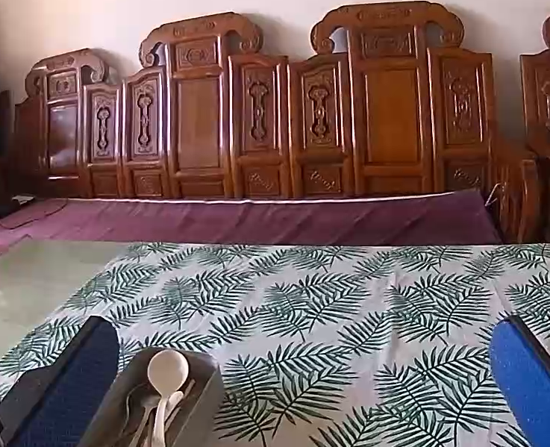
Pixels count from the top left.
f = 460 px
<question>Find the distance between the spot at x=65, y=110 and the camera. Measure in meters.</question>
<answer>1.88 meters.</answer>
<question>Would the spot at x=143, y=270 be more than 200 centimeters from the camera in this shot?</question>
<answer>No.</answer>
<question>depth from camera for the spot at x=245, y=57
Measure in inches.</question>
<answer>62 inches.</answer>
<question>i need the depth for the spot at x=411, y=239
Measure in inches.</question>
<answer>46 inches.</answer>
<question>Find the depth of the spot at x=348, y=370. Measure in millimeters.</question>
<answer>586 millimeters.</answer>
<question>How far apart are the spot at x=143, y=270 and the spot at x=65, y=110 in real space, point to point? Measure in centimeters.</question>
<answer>131 centimeters.</answer>
